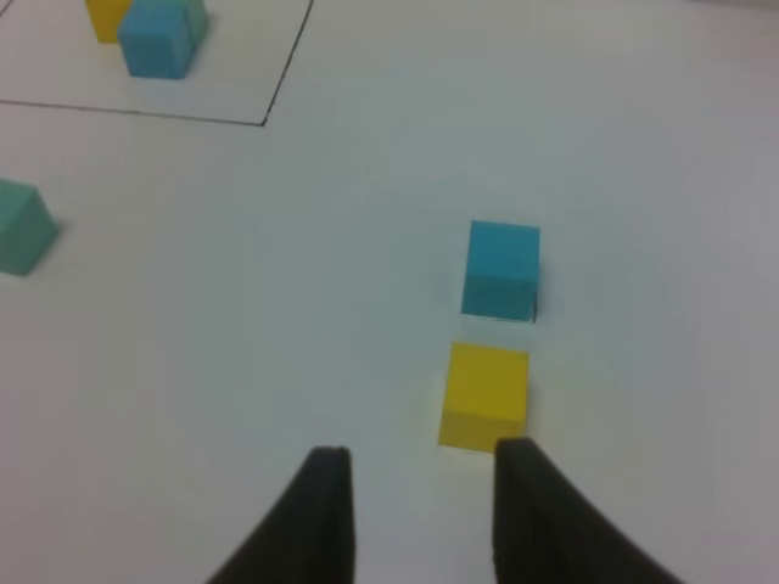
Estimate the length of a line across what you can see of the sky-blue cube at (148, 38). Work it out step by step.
Real span ≈ 5.8 cm
Opposite edges: (118, 37), (192, 41)
Apparent span = √((192 - 118)² + (41 - 37)²) = 74 px
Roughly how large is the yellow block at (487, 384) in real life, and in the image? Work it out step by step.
Real span ≈ 5.2 cm
Opposite edges: (479, 449), (493, 348)
Apparent span = √((493 - 479)² + (449 - 348)²) = 102 px
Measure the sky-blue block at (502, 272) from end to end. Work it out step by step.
Real span ≈ 5.6 cm
Opposite edges: (497, 318), (508, 223)
Apparent span = √((508 - 497)² + (318 - 223)²) = 96 px
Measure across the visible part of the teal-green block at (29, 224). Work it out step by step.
Real span ≈ 5.5 cm
Opposite edges: (29, 185), (29, 273)
Apparent span = 273 - 185 = 88 px
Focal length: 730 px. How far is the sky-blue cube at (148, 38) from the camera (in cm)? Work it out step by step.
Depth = focal length × real span / apparent span = 730 × 5.8 / 74 = 57.2 cm
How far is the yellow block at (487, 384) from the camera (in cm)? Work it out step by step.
Depth = focal length × real span / apparent span = 730 × 5.2 / 102 = 37.2 cm
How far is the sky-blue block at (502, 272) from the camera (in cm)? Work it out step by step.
Depth = focal length × real span / apparent span = 730 × 5.6 / 96 = 42.6 cm
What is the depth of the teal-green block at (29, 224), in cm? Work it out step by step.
Depth = focal length × real span / apparent span = 730 × 5.5 / 88 = 45.6 cm
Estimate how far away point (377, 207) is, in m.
0.500
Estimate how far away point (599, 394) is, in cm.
40.4
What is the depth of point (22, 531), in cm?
36.1
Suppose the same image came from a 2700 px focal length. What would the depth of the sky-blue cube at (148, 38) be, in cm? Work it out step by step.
Depth = focal length × real span / apparent span = 2700 × 5.8 / 74 = 211.6 cm
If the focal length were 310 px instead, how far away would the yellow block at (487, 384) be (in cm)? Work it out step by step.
Depth = focal length × real span / apparent span = 310 × 5.2 / 102 = 15.8 cm
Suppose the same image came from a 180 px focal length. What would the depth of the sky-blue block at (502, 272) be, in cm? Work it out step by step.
Depth = focal length × real span / apparent span = 180 × 5.6 / 96 = 10.5 cm
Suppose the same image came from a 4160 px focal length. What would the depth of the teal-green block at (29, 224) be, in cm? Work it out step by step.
Depth = focal length × real span / apparent span = 4160 × 5.5 / 88 = 260.0 cm
